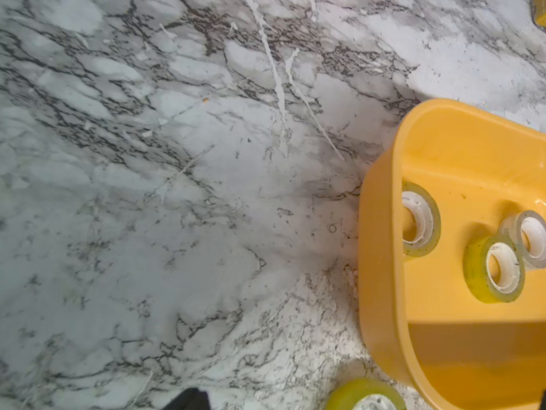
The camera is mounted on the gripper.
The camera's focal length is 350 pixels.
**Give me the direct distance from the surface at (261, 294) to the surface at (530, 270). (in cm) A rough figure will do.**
22 centimeters

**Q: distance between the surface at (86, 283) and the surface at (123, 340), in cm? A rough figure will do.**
3 centimeters

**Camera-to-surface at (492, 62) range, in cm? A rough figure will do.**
29 centimeters

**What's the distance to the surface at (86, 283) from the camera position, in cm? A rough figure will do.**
18 centimeters

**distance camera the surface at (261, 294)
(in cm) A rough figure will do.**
19 centimeters

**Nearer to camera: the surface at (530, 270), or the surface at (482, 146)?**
the surface at (482, 146)

